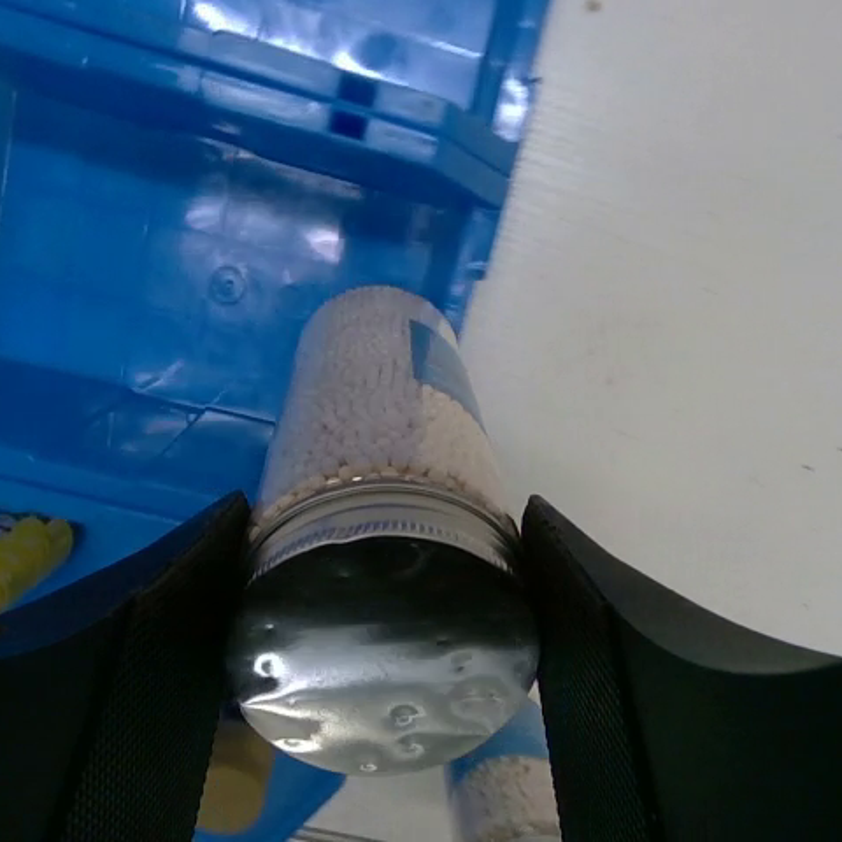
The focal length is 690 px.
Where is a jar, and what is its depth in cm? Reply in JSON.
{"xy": [383, 653], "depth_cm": 11.1}
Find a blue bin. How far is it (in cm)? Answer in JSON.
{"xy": [113, 193], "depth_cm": 32.2}
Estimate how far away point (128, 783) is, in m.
0.086
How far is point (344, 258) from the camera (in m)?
0.336
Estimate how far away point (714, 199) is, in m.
0.343
